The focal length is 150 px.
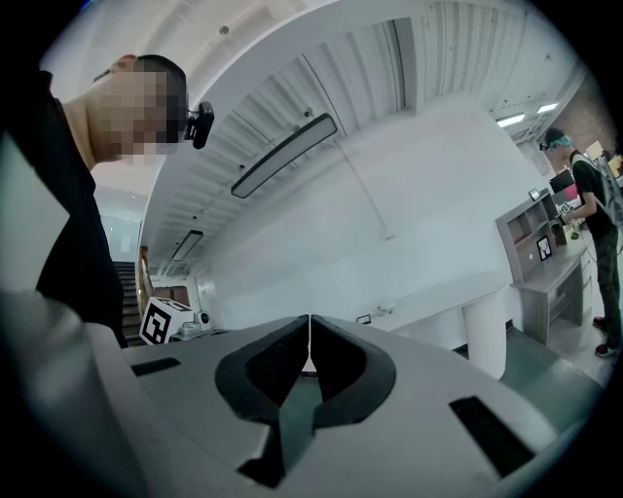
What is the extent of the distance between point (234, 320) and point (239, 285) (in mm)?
696

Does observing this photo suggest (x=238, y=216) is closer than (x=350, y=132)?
No

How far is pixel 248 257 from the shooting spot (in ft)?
6.867

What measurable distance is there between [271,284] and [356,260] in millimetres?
1137

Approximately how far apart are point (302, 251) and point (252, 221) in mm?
1008

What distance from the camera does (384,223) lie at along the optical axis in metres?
1.276

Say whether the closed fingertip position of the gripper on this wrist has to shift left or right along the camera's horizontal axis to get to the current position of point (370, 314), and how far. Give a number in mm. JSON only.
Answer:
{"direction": "right", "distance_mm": 438}

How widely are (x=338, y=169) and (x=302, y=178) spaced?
0.470m

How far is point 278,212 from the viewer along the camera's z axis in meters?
1.873

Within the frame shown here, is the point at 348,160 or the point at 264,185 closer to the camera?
the point at 348,160

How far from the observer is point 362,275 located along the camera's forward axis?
133.3 centimetres

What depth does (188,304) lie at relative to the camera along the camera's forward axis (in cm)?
53.8

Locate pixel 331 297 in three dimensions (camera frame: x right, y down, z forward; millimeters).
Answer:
(184, 520, 1460)

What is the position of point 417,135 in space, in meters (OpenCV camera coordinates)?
(1.079, -1.157, 1.127)

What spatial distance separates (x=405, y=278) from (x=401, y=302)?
9.64 inches

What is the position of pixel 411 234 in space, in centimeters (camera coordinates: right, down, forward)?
(85.9, -10.2, 115.6)

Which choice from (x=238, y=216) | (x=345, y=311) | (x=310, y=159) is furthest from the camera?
(x=238, y=216)

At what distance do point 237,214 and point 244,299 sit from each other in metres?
1.401

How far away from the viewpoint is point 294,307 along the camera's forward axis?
1.656 m

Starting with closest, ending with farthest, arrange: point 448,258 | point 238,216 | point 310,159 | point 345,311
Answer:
point 448,258
point 345,311
point 310,159
point 238,216

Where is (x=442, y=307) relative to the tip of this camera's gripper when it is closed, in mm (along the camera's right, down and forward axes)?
(730, 292, 528)

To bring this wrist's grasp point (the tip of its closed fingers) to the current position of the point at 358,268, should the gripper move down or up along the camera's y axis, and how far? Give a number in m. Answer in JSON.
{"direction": "down", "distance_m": 0.160}

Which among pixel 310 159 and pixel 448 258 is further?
pixel 310 159

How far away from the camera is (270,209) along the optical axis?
1.954m

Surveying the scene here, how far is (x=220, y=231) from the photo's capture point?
8.421 feet

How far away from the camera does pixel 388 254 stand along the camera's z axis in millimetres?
1238

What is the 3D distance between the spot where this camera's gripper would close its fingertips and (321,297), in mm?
1486
